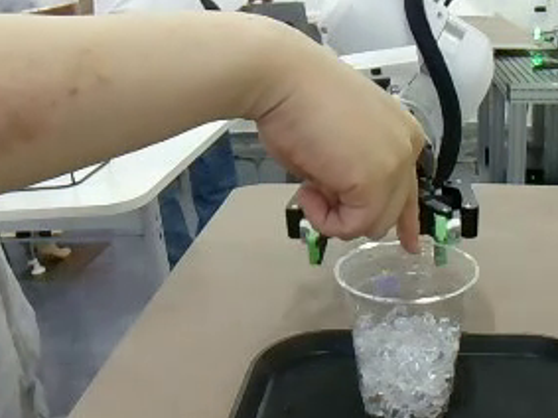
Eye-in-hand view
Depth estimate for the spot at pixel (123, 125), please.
approximately 12.3 in
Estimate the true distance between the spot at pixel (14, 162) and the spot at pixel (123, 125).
approximately 2.0 in
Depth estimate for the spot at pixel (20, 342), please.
approximately 21.9 in
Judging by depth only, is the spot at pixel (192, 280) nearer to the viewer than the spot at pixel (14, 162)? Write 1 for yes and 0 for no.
0
